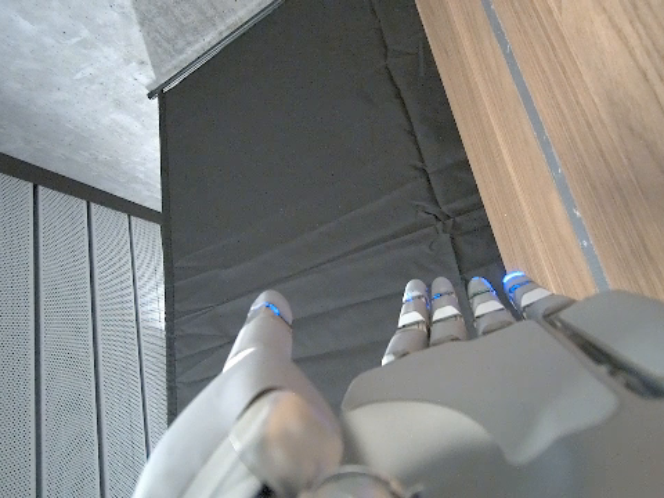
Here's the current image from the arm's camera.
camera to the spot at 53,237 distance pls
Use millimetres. About 1409 millimetres
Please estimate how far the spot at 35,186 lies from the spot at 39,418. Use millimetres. About 844 millimetres
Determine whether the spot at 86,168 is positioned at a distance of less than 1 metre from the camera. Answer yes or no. No
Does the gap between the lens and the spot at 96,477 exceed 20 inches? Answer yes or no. Yes
